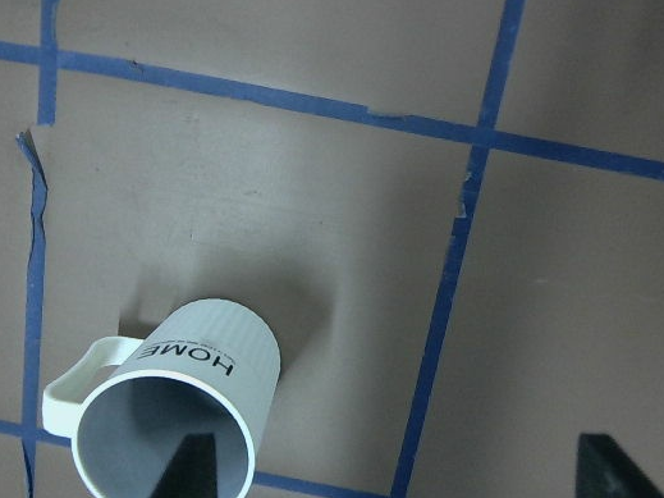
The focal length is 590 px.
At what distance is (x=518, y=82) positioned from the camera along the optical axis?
313 mm

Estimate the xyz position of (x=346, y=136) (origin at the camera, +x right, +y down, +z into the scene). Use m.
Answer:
(0.008, -0.063, 0.328)

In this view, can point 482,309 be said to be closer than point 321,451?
Yes

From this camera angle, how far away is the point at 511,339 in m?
0.352

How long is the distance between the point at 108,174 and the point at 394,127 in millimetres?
166

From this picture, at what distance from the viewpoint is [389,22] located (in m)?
0.310

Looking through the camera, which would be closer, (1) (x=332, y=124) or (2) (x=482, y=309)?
(1) (x=332, y=124)

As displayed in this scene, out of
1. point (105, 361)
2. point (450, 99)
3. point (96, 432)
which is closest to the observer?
point (96, 432)

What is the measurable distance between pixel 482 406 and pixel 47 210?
28.7 centimetres

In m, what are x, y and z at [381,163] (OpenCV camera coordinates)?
(0.028, -0.048, 0.330)

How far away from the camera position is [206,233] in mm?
350

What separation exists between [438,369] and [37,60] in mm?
290

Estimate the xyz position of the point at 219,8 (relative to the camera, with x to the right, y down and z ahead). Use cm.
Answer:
(-6.0, -12.8, 31.5)

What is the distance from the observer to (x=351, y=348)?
0.362 meters

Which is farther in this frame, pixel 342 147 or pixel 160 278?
pixel 160 278

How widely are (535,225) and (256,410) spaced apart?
182 mm

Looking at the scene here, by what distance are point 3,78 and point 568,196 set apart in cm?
32.3

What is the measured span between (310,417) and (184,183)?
0.164 meters

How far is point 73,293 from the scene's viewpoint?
14.44 inches

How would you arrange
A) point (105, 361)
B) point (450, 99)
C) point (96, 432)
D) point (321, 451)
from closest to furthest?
point (96, 432) → point (450, 99) → point (105, 361) → point (321, 451)

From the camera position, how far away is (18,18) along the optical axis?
0.324 metres

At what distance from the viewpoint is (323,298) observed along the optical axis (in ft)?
1.165

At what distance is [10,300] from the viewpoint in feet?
1.218
